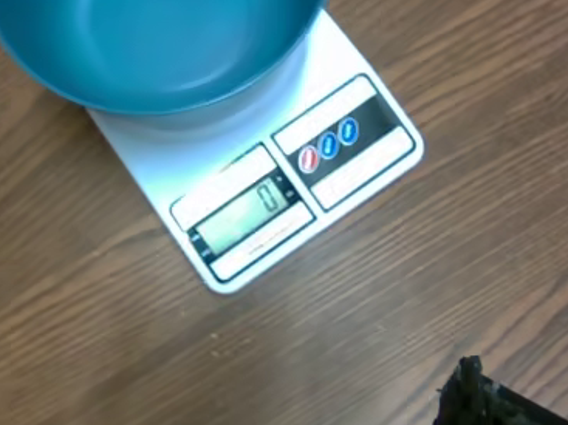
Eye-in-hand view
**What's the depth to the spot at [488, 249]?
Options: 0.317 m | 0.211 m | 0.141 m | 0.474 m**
0.317 m

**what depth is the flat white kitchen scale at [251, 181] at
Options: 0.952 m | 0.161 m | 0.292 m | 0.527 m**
0.292 m

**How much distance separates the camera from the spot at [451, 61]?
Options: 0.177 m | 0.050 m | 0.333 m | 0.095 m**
0.333 m

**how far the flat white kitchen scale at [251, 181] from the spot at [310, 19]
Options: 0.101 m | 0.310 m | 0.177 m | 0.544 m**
0.101 m

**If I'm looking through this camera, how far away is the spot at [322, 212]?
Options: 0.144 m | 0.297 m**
0.297 m

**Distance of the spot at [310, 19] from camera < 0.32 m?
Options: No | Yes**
Yes

